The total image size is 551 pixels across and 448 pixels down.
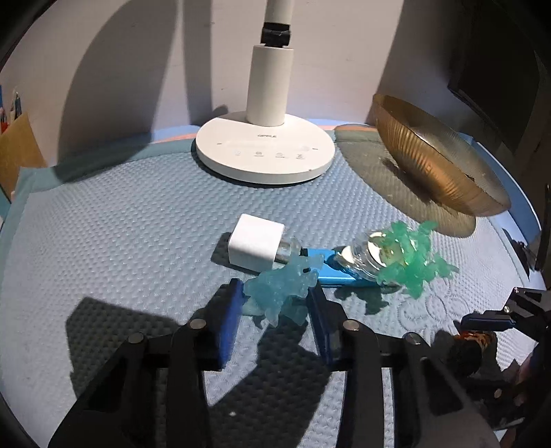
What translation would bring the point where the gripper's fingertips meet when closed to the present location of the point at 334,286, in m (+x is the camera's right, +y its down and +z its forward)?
(0.041, 0.002, 0.001)

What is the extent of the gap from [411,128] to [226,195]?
1.237 feet

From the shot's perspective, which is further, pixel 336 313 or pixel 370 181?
pixel 370 181

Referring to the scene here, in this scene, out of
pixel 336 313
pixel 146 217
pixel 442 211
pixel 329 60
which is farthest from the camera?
pixel 329 60

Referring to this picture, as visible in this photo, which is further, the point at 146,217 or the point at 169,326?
the point at 146,217

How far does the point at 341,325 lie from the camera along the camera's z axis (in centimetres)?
7.6

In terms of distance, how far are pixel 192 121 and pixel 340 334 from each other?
0.314 metres

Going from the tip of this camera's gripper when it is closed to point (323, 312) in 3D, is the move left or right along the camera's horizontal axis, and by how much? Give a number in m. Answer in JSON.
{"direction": "right", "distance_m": 0.022}

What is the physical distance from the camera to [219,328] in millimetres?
75

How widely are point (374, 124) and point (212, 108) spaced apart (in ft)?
1.032

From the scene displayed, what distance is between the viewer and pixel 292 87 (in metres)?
0.264

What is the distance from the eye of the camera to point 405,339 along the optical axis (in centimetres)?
6.3

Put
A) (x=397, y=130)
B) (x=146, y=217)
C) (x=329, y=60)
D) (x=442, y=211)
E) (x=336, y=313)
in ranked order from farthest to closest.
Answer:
(x=329, y=60)
(x=442, y=211)
(x=397, y=130)
(x=146, y=217)
(x=336, y=313)

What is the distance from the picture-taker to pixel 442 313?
0.124 metres

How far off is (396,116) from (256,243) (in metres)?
0.366

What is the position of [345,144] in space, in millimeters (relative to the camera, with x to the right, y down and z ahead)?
(98, -114, 254)

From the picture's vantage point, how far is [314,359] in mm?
103

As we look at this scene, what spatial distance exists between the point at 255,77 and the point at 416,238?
21.7 centimetres

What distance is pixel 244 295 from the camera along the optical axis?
11.1cm

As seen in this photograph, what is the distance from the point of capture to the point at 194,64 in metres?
0.198

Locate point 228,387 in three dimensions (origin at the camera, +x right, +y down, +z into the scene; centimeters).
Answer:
(-2.3, 8.4, 8.8)

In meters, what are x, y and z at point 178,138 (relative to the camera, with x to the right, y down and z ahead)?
(-0.116, -0.112, 0.224)

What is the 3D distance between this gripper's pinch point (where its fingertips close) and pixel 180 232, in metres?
0.075

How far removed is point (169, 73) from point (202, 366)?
1.009ft

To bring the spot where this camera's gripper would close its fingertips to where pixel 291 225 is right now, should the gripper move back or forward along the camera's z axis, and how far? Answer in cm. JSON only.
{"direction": "forward", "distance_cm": 3.0}

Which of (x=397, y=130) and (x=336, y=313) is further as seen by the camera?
(x=397, y=130)

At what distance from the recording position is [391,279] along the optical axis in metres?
0.106
